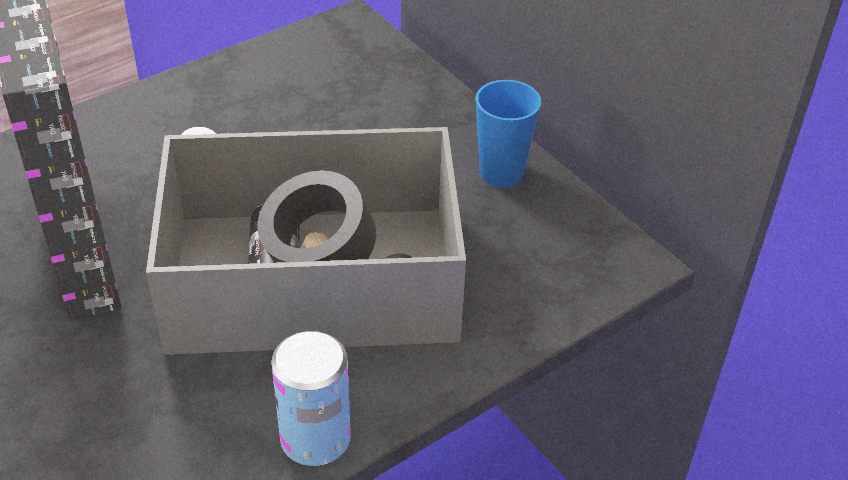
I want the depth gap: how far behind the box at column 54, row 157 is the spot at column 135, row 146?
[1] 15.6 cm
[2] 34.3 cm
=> 2
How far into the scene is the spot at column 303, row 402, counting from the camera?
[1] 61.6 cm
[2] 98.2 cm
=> 2
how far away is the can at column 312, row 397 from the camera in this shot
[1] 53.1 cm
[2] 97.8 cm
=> 2
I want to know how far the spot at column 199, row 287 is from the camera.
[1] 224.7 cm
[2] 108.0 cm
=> 2
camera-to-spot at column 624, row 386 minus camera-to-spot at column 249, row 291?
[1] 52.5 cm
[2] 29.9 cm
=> 1
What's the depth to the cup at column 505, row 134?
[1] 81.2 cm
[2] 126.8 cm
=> 2
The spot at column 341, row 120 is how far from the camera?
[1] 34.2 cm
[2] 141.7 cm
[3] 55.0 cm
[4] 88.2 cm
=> 2
